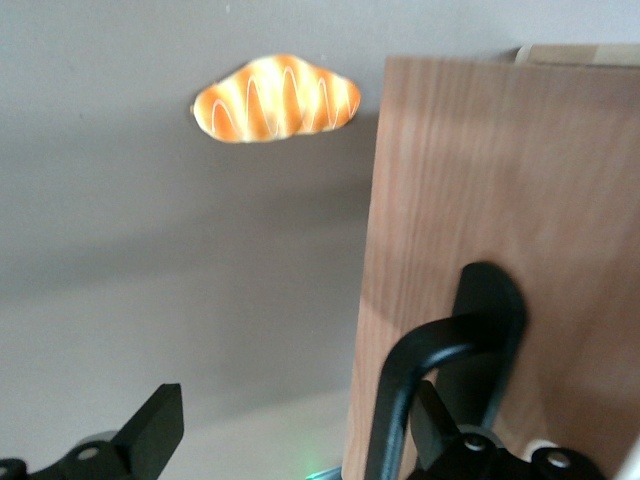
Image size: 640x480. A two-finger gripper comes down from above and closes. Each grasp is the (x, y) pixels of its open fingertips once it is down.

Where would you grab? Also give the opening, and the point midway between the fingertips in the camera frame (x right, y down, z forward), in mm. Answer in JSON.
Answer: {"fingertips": [[271, 40], [285, 146]], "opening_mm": 82, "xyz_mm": [-36, -122, 317]}

